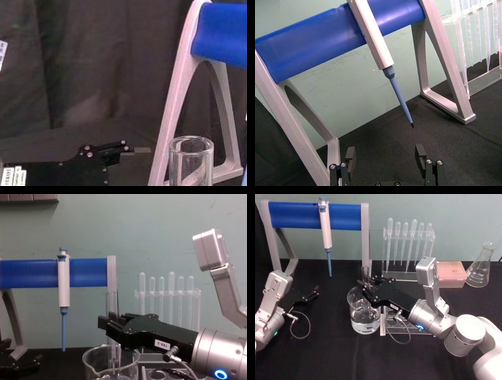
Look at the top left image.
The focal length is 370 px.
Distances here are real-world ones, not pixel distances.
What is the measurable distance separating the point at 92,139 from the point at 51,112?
11.4 centimetres

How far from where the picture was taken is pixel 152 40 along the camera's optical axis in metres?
0.820

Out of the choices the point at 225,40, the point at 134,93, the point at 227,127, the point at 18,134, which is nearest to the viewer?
the point at 225,40

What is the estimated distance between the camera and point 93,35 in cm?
78.1

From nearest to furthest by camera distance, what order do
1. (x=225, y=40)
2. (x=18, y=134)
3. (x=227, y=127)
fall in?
(x=225, y=40) < (x=227, y=127) < (x=18, y=134)

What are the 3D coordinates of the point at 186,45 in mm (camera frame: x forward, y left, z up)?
(475, -83, 62)

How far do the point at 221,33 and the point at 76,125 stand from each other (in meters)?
0.472

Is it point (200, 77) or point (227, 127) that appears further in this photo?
point (200, 77)

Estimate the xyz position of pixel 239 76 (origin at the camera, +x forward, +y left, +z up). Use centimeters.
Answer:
(86.8, -28.5, 4.1)

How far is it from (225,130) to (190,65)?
0.138 metres

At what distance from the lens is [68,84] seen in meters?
0.793

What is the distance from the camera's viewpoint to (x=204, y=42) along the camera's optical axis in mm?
455

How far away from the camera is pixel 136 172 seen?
60.2 cm

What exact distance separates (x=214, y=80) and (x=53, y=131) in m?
0.399

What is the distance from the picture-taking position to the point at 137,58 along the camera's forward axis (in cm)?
83.0

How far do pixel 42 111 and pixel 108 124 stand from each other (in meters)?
0.145

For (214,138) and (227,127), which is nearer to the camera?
(227,127)

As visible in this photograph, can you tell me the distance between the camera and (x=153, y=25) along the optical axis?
81.1cm

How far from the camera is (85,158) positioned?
376 mm

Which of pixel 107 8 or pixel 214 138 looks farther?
pixel 214 138

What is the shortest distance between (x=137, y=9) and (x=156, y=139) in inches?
11.13

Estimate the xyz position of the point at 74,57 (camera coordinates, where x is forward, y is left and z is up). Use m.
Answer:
(0.780, 0.101, 0.074)

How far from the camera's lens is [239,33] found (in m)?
0.398
